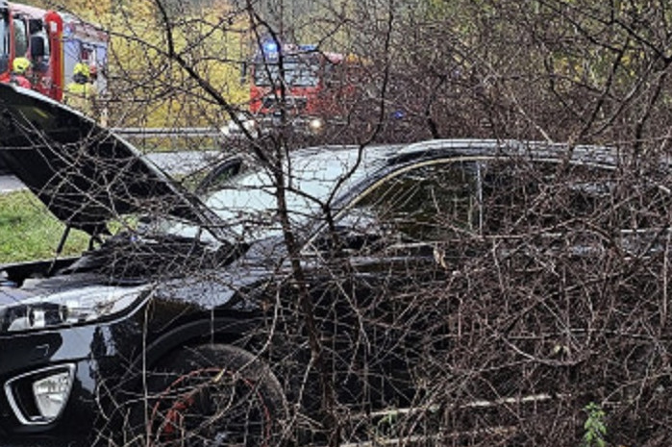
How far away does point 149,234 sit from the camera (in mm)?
4590

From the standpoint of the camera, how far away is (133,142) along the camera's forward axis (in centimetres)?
487

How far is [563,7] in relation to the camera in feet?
17.0

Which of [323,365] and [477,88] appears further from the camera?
[477,88]

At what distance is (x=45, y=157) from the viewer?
515 cm

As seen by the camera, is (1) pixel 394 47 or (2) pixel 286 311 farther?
(1) pixel 394 47

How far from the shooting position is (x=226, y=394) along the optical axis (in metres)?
4.35

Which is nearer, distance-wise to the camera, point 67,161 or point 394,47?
point 67,161

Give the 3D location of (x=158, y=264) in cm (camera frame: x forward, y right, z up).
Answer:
(459, -83, -19)

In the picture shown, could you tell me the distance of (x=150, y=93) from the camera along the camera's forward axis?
4388 millimetres

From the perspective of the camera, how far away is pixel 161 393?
4411 mm

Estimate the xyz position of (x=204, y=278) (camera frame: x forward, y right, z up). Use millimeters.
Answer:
(4429, -594, -247)

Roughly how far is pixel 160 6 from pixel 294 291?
1.36 meters

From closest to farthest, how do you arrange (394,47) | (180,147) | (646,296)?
(646,296)
(180,147)
(394,47)

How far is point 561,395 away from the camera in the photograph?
390 cm

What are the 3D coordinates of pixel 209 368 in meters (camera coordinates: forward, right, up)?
(4.46, -0.58, -0.66)

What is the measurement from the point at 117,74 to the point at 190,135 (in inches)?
18.2

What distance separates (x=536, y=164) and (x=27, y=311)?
2.47 metres

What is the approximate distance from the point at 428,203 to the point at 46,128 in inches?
79.3

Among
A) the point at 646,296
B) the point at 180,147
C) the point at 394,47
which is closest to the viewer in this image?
the point at 646,296

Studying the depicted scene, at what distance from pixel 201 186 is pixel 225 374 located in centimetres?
94

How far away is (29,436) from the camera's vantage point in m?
4.56

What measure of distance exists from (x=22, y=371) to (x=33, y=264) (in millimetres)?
1255
